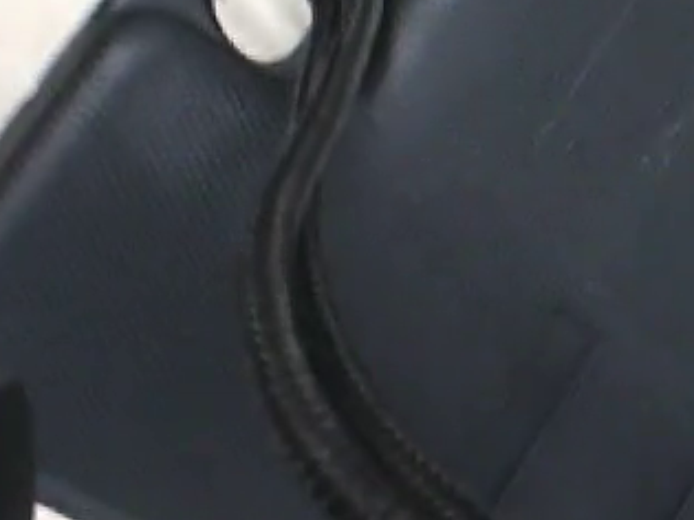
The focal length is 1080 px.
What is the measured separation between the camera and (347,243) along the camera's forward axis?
168mm

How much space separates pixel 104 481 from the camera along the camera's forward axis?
16.6cm

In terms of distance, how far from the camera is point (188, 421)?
6.66 inches

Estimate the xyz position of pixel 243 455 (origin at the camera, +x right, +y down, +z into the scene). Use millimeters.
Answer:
(-16, 30, 173)

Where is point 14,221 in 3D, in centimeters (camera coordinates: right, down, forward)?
(-4.7, -0.6, 15.6)

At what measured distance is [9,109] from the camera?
37.4 cm

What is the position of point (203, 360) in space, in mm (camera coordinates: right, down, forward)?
(-22, 15, 168)

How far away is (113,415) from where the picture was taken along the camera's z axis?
0.165 metres

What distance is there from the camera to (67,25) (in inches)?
14.85

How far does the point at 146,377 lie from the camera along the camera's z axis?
166 mm

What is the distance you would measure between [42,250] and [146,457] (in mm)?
35

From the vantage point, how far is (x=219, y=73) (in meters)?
0.161

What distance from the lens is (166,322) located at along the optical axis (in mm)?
165
